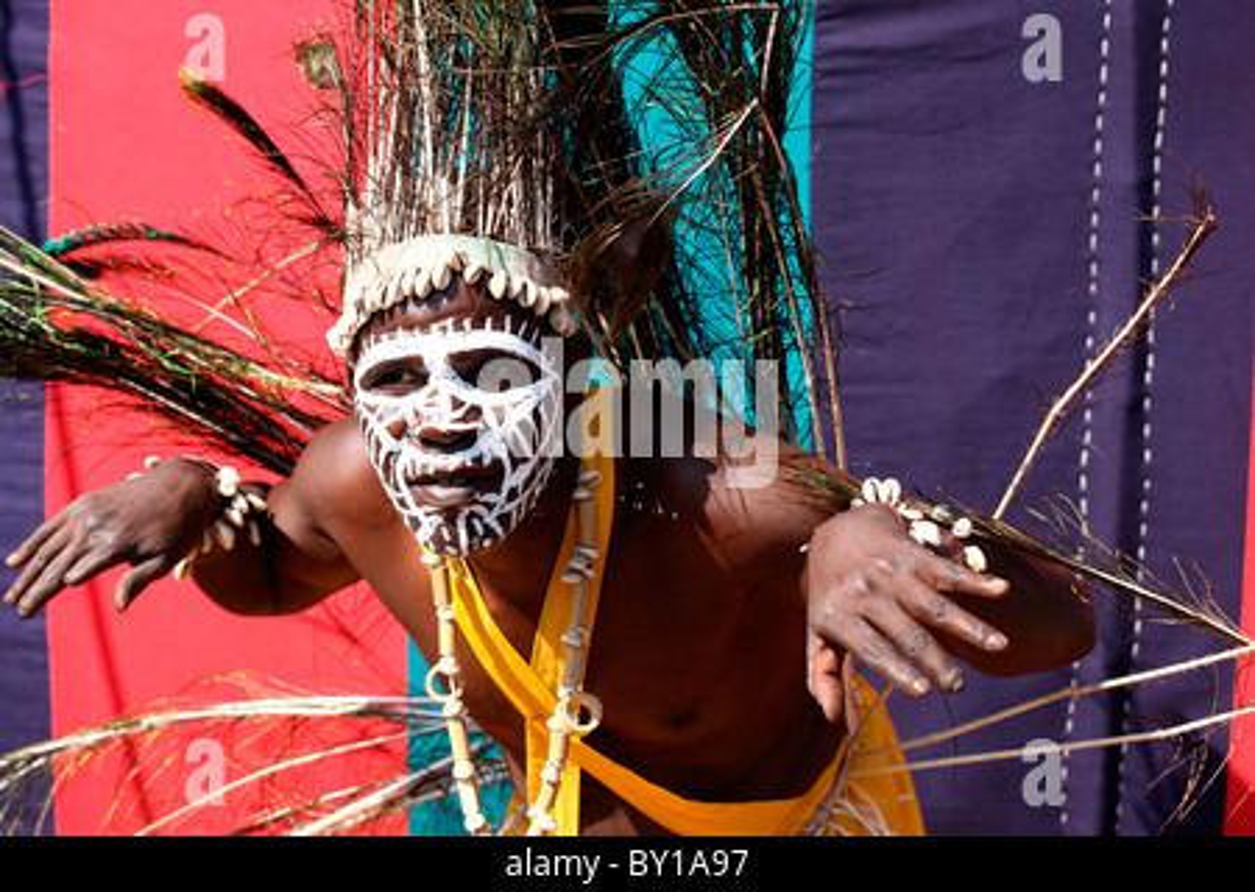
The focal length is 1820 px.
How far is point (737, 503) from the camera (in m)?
1.459
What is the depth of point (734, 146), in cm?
153.3
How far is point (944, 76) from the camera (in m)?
1.893
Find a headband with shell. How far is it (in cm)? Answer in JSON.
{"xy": [439, 271], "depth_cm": 140.9}
